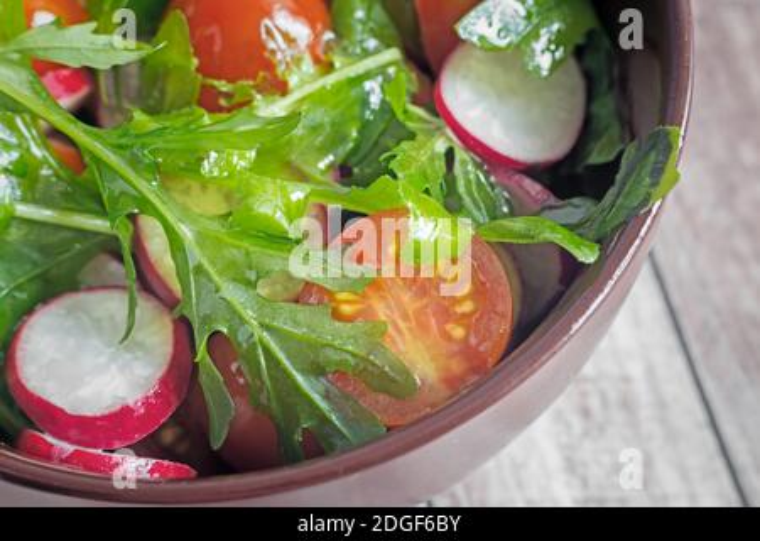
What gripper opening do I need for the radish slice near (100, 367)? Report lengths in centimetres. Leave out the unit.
2.6
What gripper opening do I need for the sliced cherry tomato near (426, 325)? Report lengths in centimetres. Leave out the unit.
3.0
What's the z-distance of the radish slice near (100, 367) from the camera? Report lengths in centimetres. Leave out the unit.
26.4
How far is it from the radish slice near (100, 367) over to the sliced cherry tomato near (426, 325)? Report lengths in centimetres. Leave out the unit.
4.7
